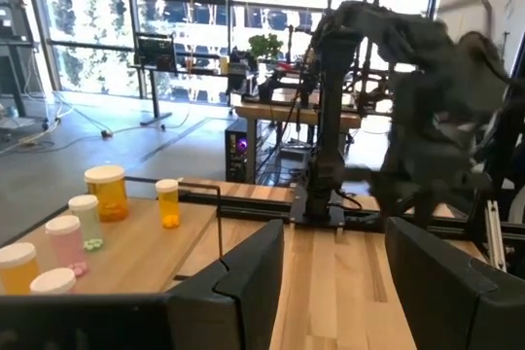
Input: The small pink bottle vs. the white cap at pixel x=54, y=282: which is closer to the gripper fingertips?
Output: the white cap
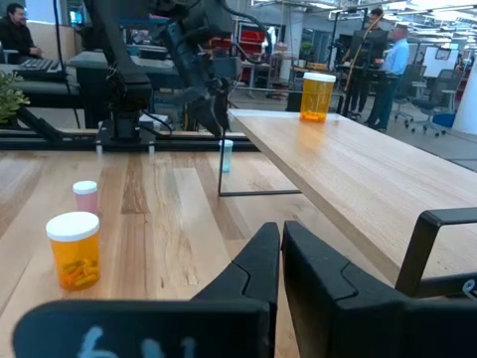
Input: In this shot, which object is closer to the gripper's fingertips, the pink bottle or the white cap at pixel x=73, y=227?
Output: the white cap
